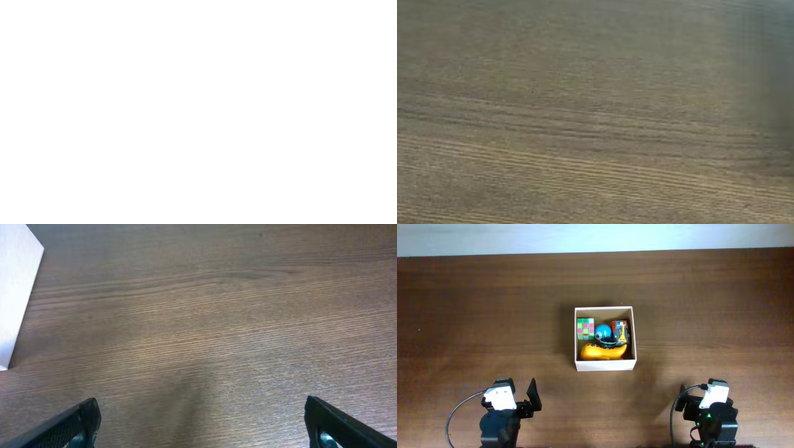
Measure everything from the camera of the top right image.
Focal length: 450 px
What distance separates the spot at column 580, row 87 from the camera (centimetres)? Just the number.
30.9
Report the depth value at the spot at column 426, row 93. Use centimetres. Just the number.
29.7
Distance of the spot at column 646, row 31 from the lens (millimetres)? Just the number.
356
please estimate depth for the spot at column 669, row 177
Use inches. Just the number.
10.4
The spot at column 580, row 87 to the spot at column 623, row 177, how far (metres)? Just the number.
0.077
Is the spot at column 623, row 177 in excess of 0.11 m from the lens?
Yes
